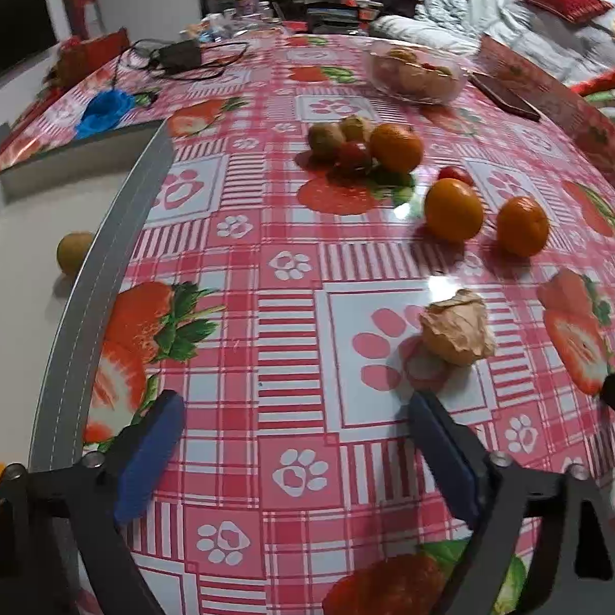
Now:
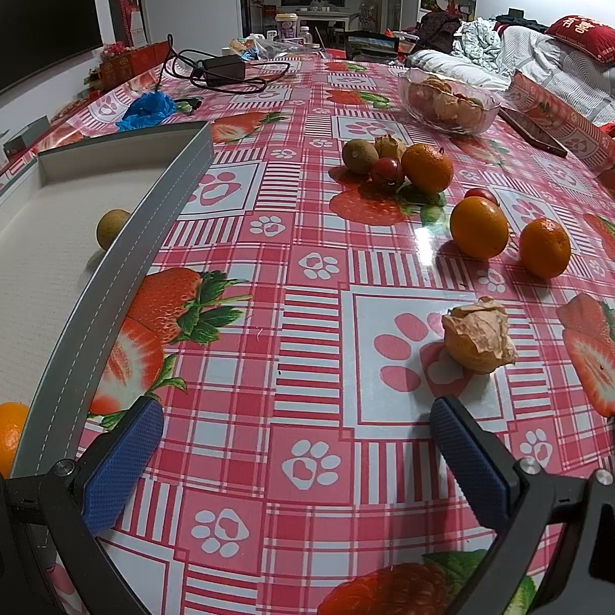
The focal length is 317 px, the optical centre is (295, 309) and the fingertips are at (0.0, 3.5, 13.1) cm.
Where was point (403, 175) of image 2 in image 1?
[372, 158]
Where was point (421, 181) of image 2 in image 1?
[391, 162]
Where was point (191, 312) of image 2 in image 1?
[167, 328]
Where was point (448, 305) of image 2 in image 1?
[425, 297]
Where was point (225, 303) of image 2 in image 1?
[199, 316]
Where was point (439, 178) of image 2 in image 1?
[409, 158]
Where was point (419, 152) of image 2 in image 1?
[387, 133]
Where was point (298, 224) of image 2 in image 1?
[266, 221]
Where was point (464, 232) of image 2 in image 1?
[438, 218]
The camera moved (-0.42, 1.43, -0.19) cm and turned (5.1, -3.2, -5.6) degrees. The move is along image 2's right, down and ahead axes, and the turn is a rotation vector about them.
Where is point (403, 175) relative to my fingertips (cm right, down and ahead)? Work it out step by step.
Match in image 1: (372, 158)
Lens distortion: large, but it has little effect on this depth
With the camera's turn undone = (372, 158) rotated by (-5.1, 3.2, 5.6) degrees = (401, 198)
Disparity in y = 198 - 175 = 23 px
Pixels from centre = 198 - 309 = -111 px
Depth = (focal length * move down - pixels from centre * move ahead) / disparity = (317 * 1.43 - (-111) * (-0.19)) / 23 = (453.31 - 21.09) / 23 = 432.22 / 23 = 18.8 cm
Right of the camera: about 7.2 cm
Down from the camera: about -8.9 cm
From the fingertips = (right, down, depth) - fingertips = (7.2, -8.9, 18.8) - (0.0, 3.5, 13.1) = (7.2, -12.4, 5.7) cm
Between the fingers? no
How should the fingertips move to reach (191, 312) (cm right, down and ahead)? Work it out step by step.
Match in image 1: (167, 328)
Lens distortion: small
With the camera's turn undone = (167, 328) rotated by (-5.1, 3.2, 5.6) degrees = (184, 344)
Disparity in y = 344 - 312 = 32 px
Pixels from centre = 344 - 309 = 35 px
Depth = (focal length * move down - pixels from centre * move ahead) / disparity = (317 * 1.43 - 35 * (-0.19)) / 32 = (453.31 - (-6.65)) / 32 = 459.96 / 32 = 14.4 cm
Right of the camera: about -4.9 cm
Down from the camera: about 0.1 cm
From the fingertips = (right, down, depth) - fingertips = (-4.9, 0.1, 14.4) - (0.0, 3.5, 13.1) = (-4.9, -3.4, 1.3) cm
Between the fingers? no
